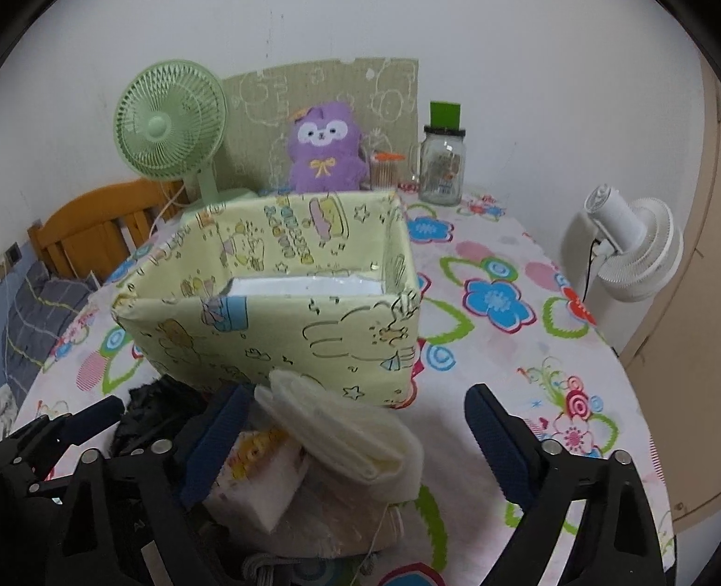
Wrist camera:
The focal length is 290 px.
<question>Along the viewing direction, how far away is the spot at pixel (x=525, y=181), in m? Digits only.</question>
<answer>0.562</answer>
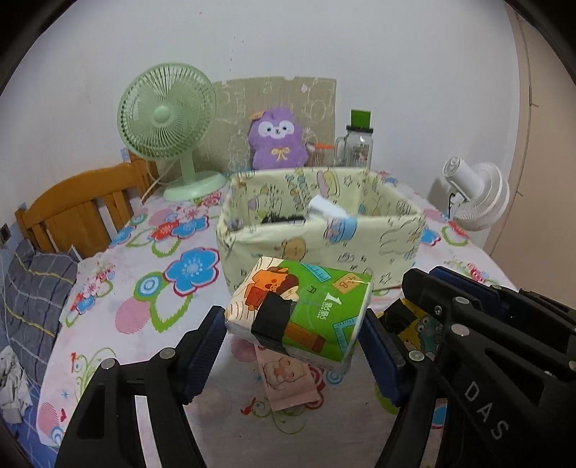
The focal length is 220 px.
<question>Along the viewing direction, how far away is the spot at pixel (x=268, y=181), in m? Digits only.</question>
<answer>0.290</answer>
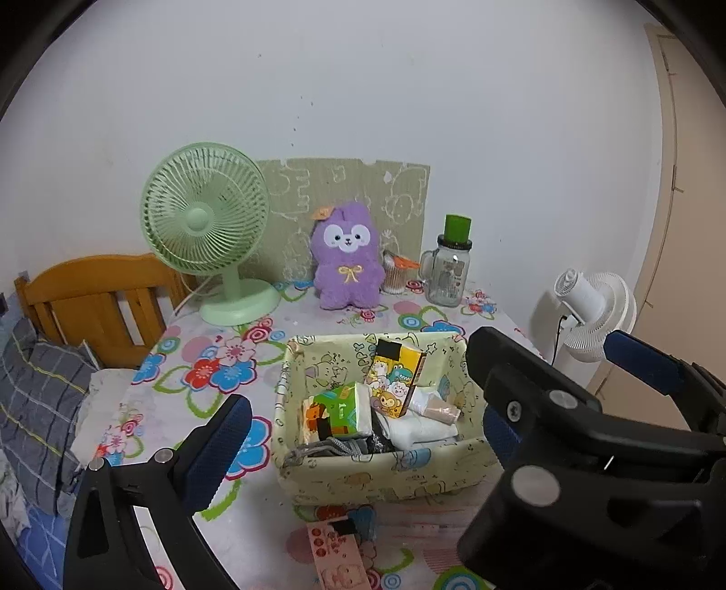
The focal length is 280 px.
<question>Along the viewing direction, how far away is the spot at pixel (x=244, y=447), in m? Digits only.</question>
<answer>0.271</answer>
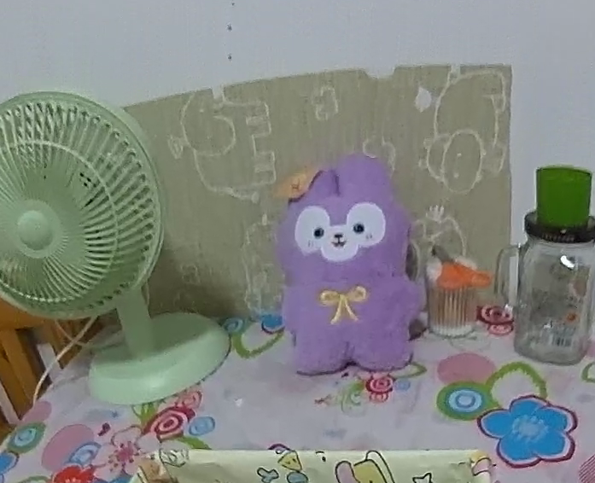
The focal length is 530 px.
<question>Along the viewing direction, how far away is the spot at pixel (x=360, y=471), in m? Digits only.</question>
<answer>0.254</answer>
